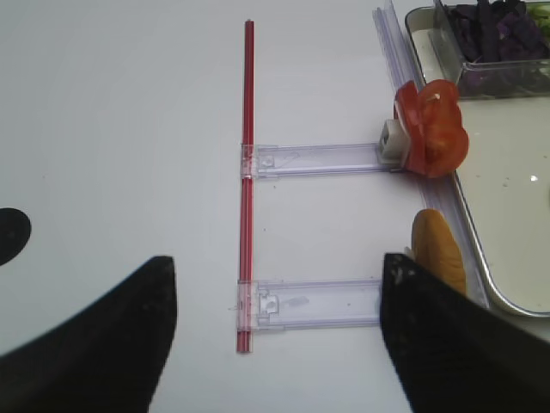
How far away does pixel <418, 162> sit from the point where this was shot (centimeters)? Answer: 36.6
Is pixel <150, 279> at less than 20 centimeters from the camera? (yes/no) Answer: yes
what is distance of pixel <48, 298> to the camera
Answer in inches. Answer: 13.6
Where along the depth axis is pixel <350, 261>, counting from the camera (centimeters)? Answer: 35.2
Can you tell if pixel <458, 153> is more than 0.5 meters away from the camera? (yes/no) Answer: no
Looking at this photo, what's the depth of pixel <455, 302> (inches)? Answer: 3.5
